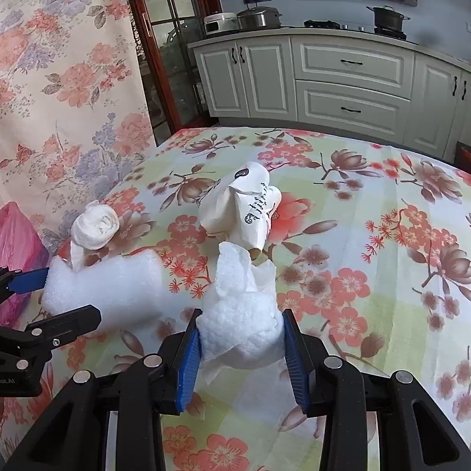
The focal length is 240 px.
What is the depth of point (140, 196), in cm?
28.5
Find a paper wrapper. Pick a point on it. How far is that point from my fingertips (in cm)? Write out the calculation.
Where the fingertips would meet: at (243, 324), depth ~ 12.9 cm
Paper wrapper: at (237, 208), depth ~ 17.7 cm
Ahead = object depth - fingertip depth = 17.7 - 12.9 = 4.8 cm
Right of the fingertips ~ -0.5 cm
Down from the fingertips ~ -7.3 cm
Total distance = sqrt(ahead**2 + right**2 + down**2) = sqrt(4.8**2 + (-0.5)**2 + (-7.3)**2) = 8.8 cm
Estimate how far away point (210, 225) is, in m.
0.187
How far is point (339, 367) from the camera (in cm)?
7.1
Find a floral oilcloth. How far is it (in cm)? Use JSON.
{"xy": [404, 259], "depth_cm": 16.8}
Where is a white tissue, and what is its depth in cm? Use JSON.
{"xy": [124, 288], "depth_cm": 16.1}
